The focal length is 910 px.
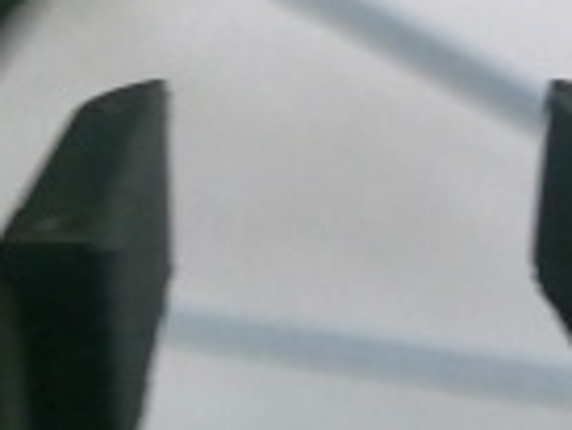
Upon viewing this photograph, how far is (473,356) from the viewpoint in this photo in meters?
0.292

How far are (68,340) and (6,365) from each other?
0.50 inches

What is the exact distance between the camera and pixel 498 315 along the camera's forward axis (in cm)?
30.0

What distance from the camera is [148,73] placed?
0.371 metres

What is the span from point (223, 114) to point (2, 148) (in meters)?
0.087

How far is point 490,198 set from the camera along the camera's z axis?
0.327m

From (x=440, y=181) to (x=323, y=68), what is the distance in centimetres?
7.2

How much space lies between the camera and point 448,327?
11.74 inches

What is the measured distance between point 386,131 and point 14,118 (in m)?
0.147

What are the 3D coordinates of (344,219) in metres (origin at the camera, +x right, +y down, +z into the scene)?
(0.021, 0.001, 0.324)

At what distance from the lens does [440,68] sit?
365 mm

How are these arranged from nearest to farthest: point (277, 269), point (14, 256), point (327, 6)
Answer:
point (14, 256), point (277, 269), point (327, 6)

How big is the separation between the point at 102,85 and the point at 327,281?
13.0 centimetres

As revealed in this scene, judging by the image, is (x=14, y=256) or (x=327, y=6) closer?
(x=14, y=256)

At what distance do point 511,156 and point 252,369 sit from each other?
0.126 meters

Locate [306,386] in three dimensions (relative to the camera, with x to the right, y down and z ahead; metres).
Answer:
(0.006, 0.052, 0.289)

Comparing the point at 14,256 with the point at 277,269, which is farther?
the point at 277,269

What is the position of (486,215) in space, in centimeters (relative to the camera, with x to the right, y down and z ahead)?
(7.0, -0.1, 32.2)

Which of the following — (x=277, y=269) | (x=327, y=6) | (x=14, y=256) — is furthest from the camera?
(x=327, y=6)

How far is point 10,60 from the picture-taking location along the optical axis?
37.8 cm

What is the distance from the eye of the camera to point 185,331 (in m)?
0.301

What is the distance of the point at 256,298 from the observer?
30.7cm
